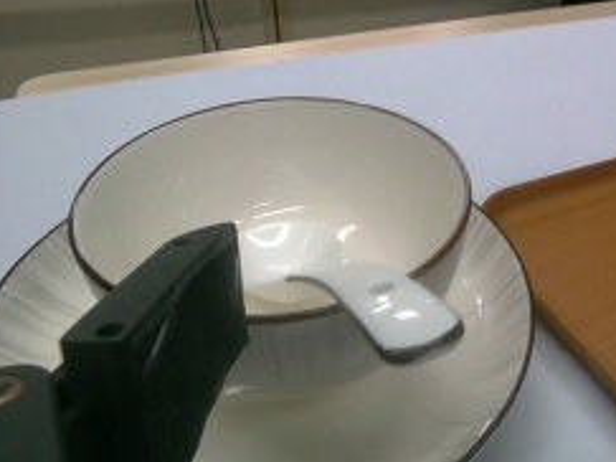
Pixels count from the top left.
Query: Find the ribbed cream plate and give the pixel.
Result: column 467, row 359
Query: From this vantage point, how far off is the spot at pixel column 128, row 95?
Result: 40.0 cm
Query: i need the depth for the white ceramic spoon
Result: 11.1 cm
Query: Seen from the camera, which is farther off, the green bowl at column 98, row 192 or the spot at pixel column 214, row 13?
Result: not in this picture
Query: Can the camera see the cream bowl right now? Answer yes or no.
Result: yes
